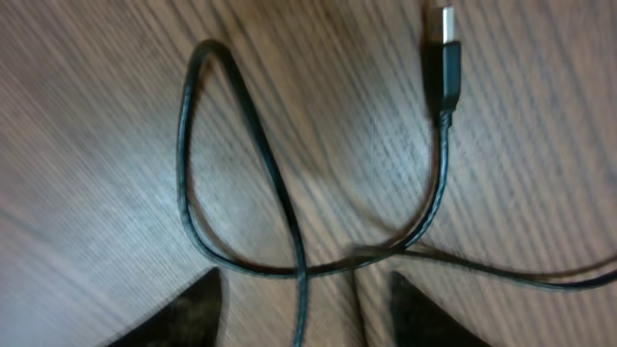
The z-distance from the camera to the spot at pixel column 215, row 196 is 0.164 metres.
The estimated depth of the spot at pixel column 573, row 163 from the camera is 0.152 metres.
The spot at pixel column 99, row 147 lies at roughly 0.155 metres from the camera.
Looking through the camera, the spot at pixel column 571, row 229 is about 0.166 metres away.
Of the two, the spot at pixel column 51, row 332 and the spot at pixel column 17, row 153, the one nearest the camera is the spot at pixel column 17, row 153.
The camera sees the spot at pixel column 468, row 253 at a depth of 0.173 metres.
